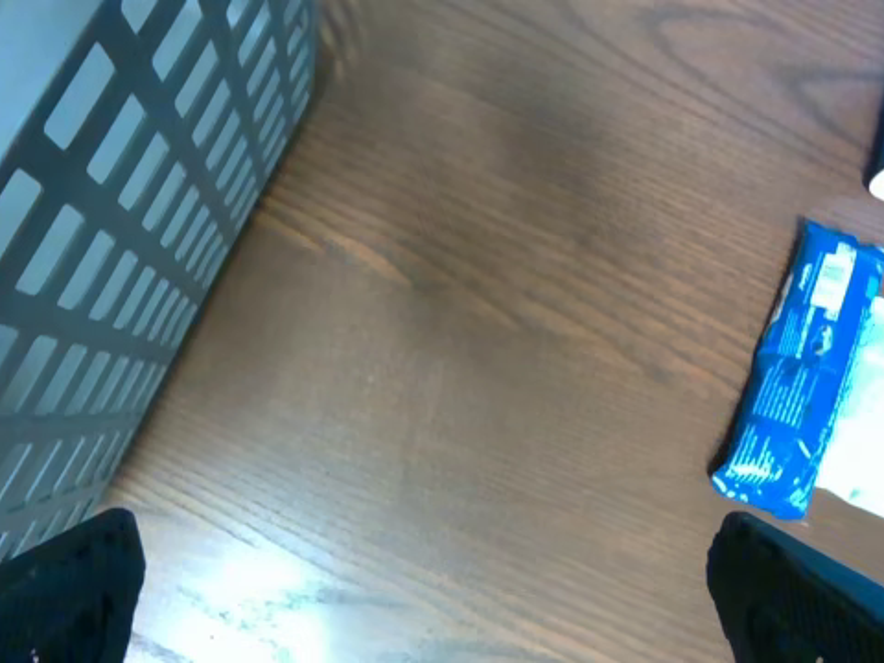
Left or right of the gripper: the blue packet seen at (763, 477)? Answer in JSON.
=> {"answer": "right"}
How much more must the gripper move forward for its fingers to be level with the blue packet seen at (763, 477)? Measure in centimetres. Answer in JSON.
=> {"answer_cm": 21.7}
